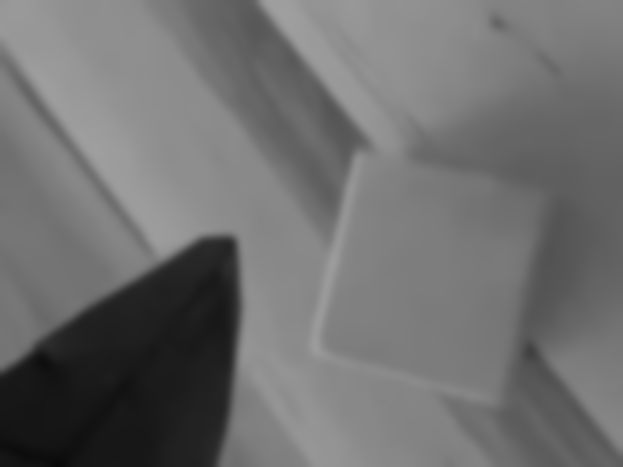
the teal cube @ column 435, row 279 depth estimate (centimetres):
13
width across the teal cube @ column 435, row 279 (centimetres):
3
